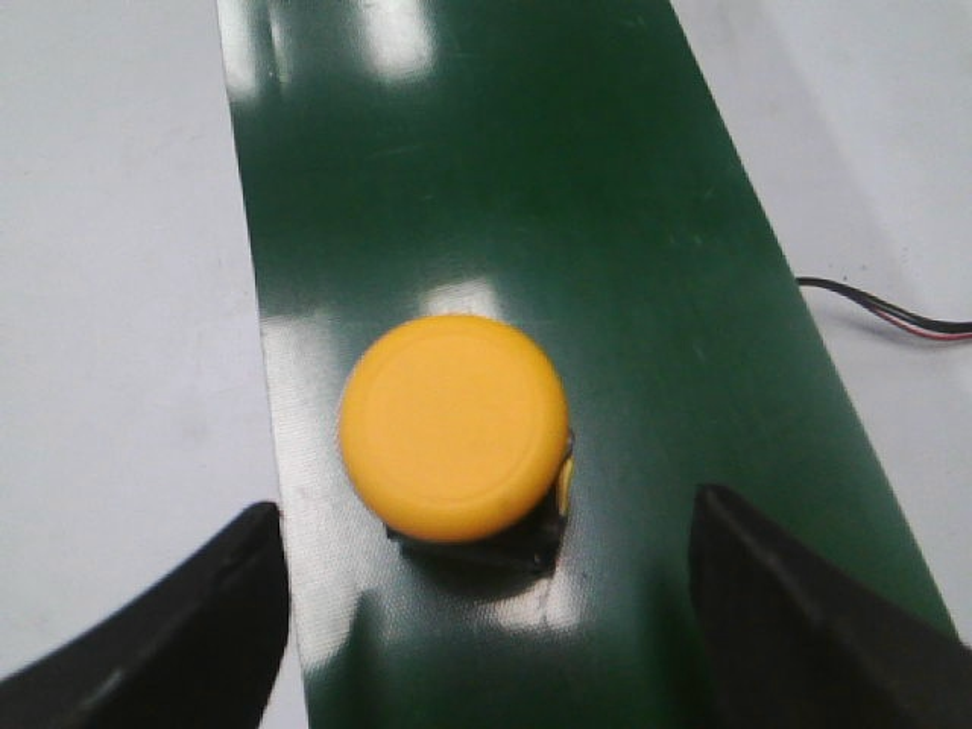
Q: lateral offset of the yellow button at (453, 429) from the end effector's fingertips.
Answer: 8 mm left
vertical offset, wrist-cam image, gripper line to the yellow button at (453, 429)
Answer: 15 mm up
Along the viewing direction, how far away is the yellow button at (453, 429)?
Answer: 122 mm
